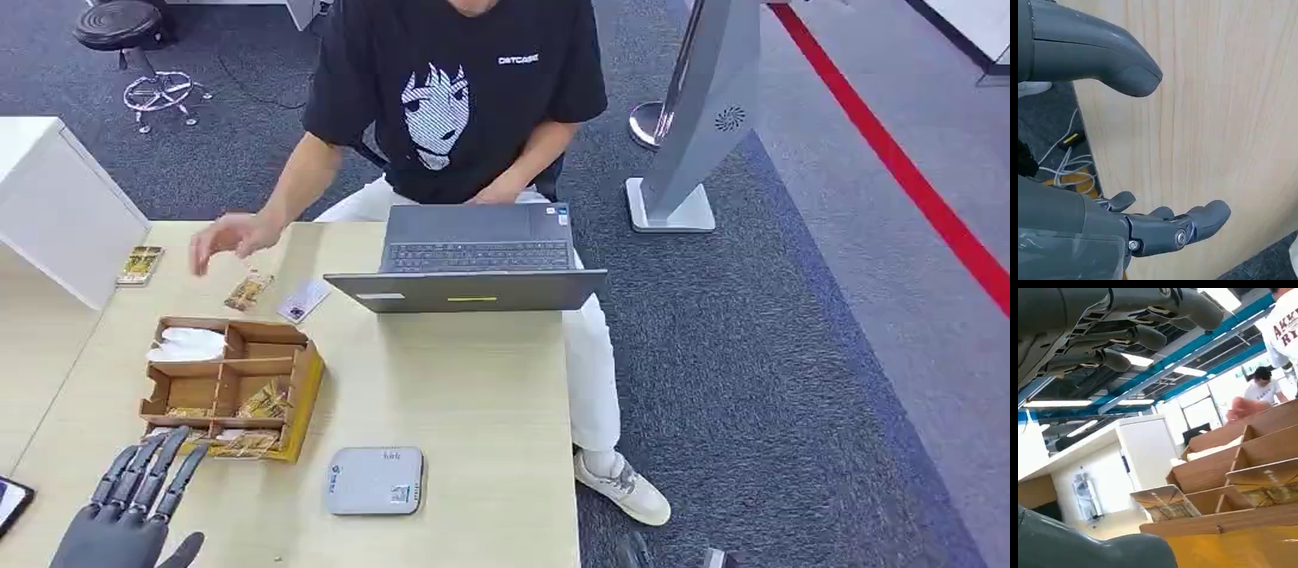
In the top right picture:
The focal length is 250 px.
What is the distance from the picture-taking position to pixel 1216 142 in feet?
1.00

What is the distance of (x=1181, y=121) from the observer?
0.26m

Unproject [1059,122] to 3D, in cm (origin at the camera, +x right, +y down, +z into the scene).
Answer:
(-46.0, -8.3, 118.8)

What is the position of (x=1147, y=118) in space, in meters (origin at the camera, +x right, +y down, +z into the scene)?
(-0.010, -0.020, 0.241)

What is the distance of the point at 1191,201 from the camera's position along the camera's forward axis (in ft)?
1.18

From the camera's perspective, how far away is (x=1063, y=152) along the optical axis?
1.05m

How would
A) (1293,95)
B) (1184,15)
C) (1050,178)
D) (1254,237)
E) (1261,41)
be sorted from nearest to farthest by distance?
(1184,15) < (1261,41) < (1293,95) < (1254,237) < (1050,178)

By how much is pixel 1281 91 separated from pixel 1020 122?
3.837 feet

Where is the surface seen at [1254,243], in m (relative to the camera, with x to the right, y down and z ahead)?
(0.238, 0.252, 0.609)

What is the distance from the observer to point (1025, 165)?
1.448 feet

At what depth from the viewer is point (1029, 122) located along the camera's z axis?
3.852 ft

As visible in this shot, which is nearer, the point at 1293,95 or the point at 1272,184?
the point at 1293,95

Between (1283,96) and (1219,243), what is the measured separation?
0.33m

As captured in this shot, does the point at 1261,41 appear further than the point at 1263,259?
No

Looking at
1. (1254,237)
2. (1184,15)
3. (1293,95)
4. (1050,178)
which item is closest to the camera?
(1184,15)

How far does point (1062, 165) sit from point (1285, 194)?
0.79 meters

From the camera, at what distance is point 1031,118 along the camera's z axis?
3.907ft

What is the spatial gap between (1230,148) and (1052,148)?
90.8 cm

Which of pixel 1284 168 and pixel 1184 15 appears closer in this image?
pixel 1184 15

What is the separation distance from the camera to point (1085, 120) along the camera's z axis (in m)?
0.21

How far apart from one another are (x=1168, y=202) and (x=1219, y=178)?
0.266 feet

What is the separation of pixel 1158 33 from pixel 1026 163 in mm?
360

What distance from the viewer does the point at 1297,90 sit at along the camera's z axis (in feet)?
1.02
